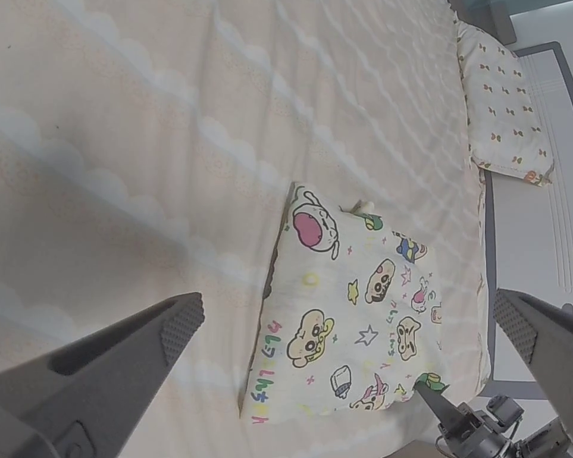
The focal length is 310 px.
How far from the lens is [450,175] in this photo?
0.64 meters

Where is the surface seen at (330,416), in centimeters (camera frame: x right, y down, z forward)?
(3.7, 19.3, 30.4)

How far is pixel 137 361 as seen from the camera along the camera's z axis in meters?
0.07

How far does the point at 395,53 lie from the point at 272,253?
1.400ft

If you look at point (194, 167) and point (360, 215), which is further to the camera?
point (360, 215)

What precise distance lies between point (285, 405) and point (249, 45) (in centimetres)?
28.6

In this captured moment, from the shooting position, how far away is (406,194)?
17.75 inches

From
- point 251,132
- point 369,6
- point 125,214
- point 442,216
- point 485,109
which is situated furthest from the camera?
point 485,109

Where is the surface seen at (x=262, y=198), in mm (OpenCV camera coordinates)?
(-20, -23, 250)

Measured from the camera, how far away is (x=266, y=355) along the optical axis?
8.86 inches

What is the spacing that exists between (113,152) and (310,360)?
0.654 feet

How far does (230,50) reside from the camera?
214mm

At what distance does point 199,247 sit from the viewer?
211mm

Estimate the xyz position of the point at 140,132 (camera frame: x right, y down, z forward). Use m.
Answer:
(-0.091, -0.054, 0.177)

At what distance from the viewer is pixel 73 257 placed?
15.4cm

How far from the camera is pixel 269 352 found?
225 mm

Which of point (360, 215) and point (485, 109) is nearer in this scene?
point (360, 215)

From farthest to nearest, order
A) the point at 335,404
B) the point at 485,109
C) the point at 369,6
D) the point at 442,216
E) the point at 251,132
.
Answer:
1. the point at 485,109
2. the point at 442,216
3. the point at 369,6
4. the point at 335,404
5. the point at 251,132

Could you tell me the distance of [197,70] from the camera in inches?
7.61

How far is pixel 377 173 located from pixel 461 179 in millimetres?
456

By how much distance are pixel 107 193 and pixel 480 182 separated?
1117 millimetres

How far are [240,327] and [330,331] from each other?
0.07 metres

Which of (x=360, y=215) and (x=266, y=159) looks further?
(x=360, y=215)
